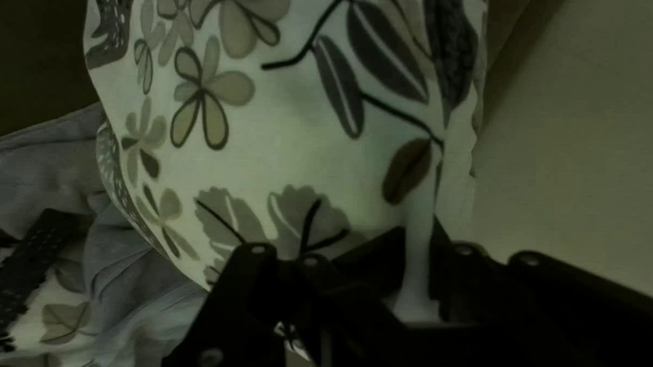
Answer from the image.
Query: What distance separates the point at x=571, y=179 from the camera?
Result: roughly 466 millimetres
Query: Estimate the real-world distance between the point at x=506, y=116 and the point at x=405, y=137.
Result: roughly 413 millimetres
Query: Does the camera see the point at x=76, y=211 from a shorter distance than the point at x=506, y=116? (yes/no)
Result: no
Query: between the point at x=124, y=279 and the point at x=468, y=312 which is further from camera
Result: the point at x=124, y=279
Query: Let me know whether the point at x=405, y=137 is farther from the camera than 300 millimetres. (yes/no)
Result: no
